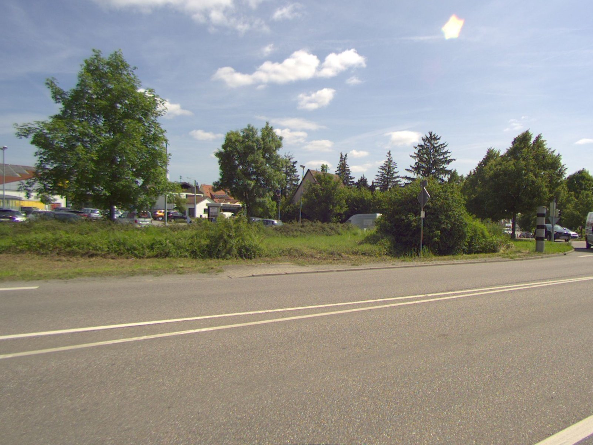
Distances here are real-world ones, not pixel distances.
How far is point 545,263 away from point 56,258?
17.5 m

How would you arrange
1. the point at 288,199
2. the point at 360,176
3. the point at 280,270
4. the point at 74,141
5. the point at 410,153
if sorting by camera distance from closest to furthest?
1. the point at 280,270
2. the point at 74,141
3. the point at 288,199
4. the point at 410,153
5. the point at 360,176

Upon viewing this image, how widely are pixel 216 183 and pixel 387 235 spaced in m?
13.2

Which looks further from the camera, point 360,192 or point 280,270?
point 360,192

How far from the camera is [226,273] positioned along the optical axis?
9.92m

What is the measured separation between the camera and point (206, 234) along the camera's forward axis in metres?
15.7

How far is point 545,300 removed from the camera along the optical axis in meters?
6.79

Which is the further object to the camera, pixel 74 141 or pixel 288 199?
pixel 288 199

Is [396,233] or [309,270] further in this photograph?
[396,233]

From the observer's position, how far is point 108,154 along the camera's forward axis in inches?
816

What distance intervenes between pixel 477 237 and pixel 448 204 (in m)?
2.79

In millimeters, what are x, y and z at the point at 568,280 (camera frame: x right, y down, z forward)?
(7352, 1498, 9329)

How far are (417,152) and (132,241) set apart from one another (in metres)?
62.8

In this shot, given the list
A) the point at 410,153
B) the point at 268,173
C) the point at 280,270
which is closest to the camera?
the point at 280,270

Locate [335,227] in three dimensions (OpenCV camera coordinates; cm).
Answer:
(364, 49, 3313)

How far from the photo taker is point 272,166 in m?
28.4

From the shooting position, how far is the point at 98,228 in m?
17.6

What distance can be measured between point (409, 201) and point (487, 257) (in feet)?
26.8

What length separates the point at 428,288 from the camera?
8.24m

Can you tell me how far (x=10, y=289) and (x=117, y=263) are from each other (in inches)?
199

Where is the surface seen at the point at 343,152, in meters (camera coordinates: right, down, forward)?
(9.58, -13.61, 73.15)

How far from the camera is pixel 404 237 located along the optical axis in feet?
68.5

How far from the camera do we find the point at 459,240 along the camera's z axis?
22.5m
